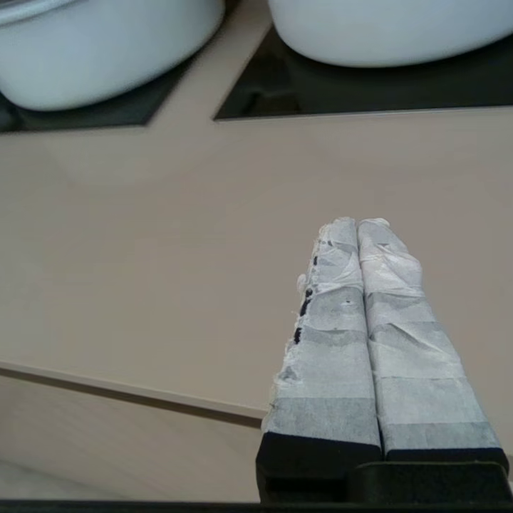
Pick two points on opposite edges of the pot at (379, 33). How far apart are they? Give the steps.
Real size ≈ 22.7 cm
Edge pixels: (278, 33), (510, 33)
Apparent size = 510 − 278 = 232 px
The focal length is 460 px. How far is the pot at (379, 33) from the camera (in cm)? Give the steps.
Depth = focal length × real size / apparent size = 460 × 22.7 / 232 = 45.0 cm
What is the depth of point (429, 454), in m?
0.069
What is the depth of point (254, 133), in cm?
44.0
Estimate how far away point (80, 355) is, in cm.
32.0
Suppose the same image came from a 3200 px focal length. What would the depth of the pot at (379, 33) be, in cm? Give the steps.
Depth = focal length × real size / apparent size = 3200 × 22.7 / 232 = 313.1 cm
